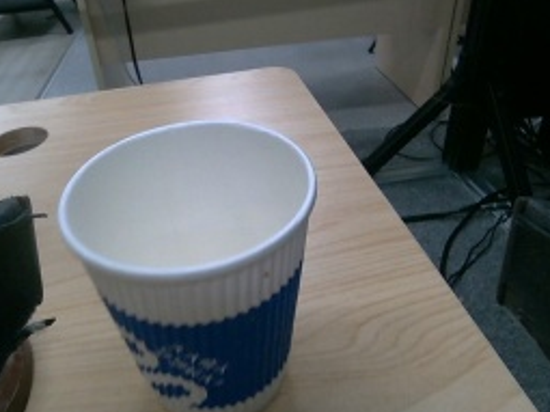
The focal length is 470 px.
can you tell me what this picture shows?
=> a white and blue ribbed paper cup stands on a light wooden table, with dark stands and cables on the grey floor behind it.
I'd like the distance from the camera to the surface at 158,309.
=> around 12.5 cm
how far away is the single cup located at 205,283 from the camera in this shot
=> around 12.0 cm
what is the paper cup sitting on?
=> a light wooden table
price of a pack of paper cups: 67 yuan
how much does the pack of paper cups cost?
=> the pack of paper cups costs 67 yuan.
In this image, which is closer: the surface at 419,328 or the surface at 484,305?
=> the surface at 419,328
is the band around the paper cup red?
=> no, the band around the cup is blue.
